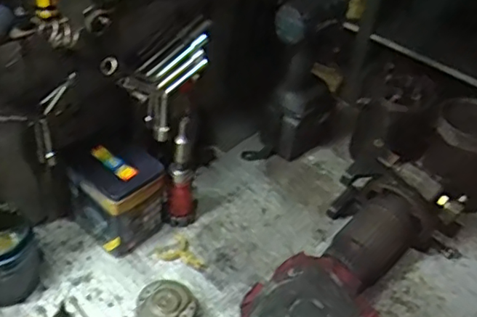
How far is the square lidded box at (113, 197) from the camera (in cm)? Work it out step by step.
Endpoints: (117, 140), (117, 257)
Real size: about 16.7 cm
Size in pixels = 257 - 140 = 117 px
Focal length: about 570 px
Depth = focal length * real size / size in pixels = 570 * 16.7 / 117 = 81.4 cm
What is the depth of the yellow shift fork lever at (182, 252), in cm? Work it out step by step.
Endpoints: (176, 234), (202, 269)
Real size: about 6.3 cm
Size in pixels = sqrt((202 - 176)^2 + (269 - 234)^2) = 44 px
Depth = focal length * real size / size in pixels = 570 * 6.3 / 44 = 81.6 cm
